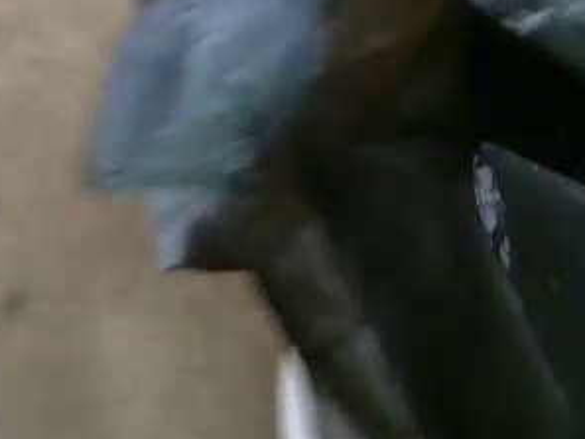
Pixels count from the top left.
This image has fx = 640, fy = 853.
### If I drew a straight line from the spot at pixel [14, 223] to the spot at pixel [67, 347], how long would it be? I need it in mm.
78 mm

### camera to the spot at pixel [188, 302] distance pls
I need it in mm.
461 mm

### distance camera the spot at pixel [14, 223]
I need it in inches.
16.8 in

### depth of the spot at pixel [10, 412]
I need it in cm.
38.8 cm

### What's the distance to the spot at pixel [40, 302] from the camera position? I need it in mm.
419 mm

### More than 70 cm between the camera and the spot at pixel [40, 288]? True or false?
false

